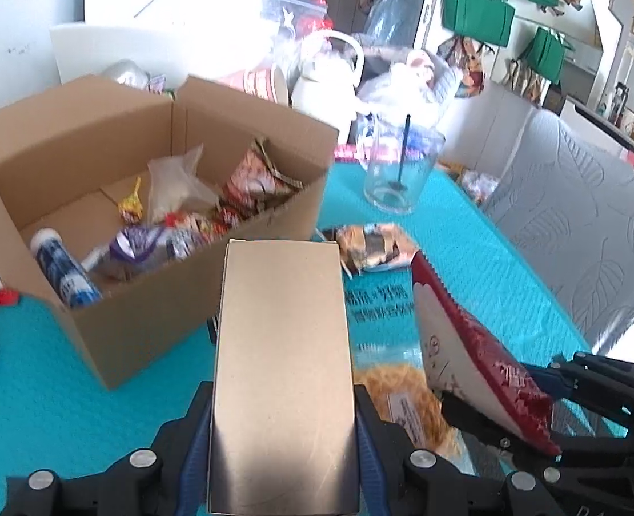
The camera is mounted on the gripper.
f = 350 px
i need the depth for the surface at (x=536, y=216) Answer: It's 574 mm away.
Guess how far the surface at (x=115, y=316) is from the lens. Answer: Roughly 162 mm.
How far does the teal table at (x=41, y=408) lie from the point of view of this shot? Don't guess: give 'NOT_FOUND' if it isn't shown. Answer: The teal table at (x=41, y=408) sits about 166 mm away.
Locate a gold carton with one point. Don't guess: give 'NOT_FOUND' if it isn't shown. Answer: (x=283, y=373)
